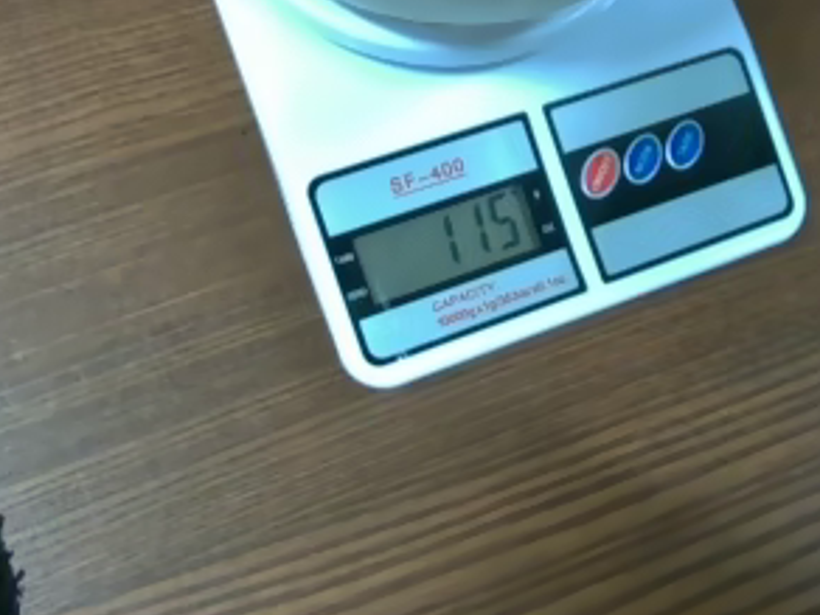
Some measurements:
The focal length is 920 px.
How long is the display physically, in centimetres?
5.0cm

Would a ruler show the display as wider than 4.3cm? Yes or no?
No

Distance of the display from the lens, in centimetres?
26.2cm

